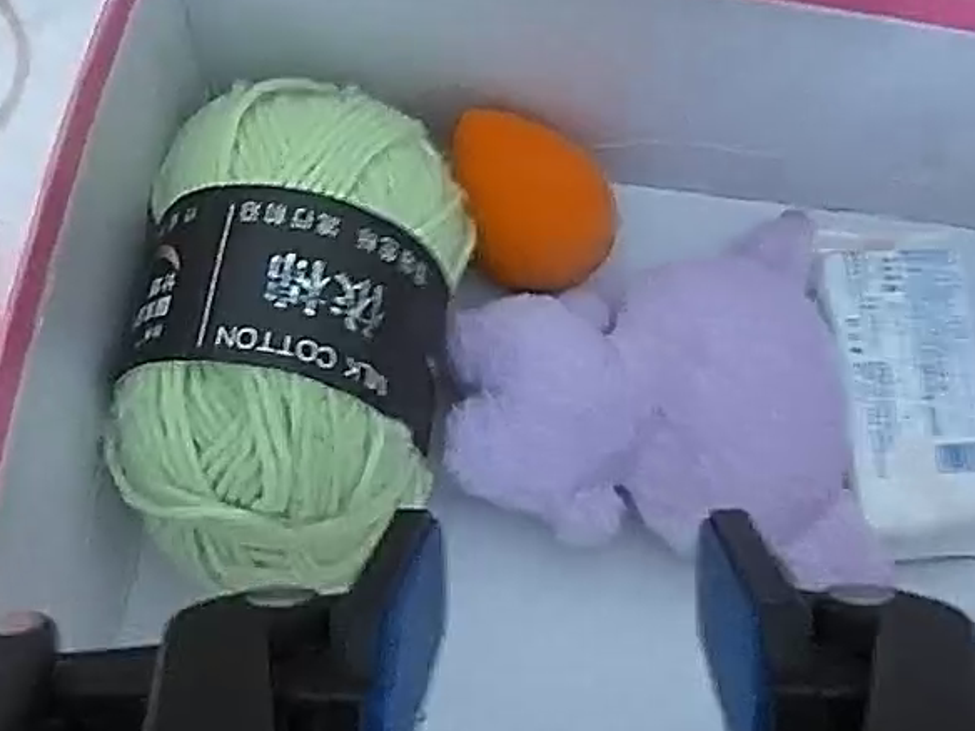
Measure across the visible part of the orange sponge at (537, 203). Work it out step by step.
Actual span ≈ 4.9 cm
Edges: (513, 109), (561, 293)
Apparent span = √((561 - 513)² + (293 - 109)²) = 190 px
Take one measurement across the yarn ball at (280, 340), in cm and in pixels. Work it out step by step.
Actual span ≈ 7.5 cm
Edges: (124, 315), (447, 367)
Apparent span = √((447 - 124)² + (367 - 315)²) = 327 px
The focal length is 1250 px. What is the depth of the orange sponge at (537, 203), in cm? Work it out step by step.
Distance from the camera = focal length × actual span / apparent span = 1250 × 4.9 / 190 = 32.2 cm
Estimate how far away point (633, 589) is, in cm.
31.0
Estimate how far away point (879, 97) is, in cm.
30.9
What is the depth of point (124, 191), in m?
0.27
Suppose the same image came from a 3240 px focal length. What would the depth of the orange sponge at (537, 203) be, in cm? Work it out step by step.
Distance from the camera = focal length × actual span / apparent span = 3240 × 4.9 / 190 = 83.6 cm
